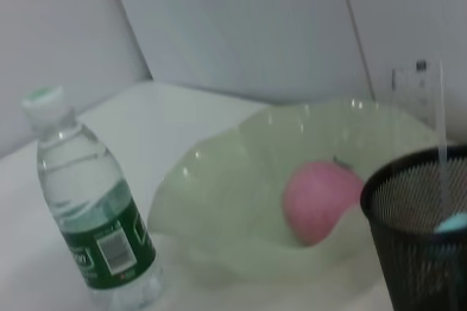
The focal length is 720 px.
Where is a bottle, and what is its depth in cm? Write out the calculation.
Location: (86, 190)
Endpoints: (38, 90), (141, 307)
Apparent size = √((141 - 38)² + (307 - 90)²) = 240 px
Actual size ≈ 18.0 cm
Distance from the camera = focal length × actual size / apparent size = 720 × 18.0 / 240 = 54.0 cm
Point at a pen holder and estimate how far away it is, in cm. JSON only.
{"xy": [464, 285], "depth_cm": 35.0}
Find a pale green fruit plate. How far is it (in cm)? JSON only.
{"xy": [218, 200], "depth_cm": 60.7}
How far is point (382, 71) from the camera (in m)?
0.637
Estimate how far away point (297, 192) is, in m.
0.518
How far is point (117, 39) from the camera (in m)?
0.994
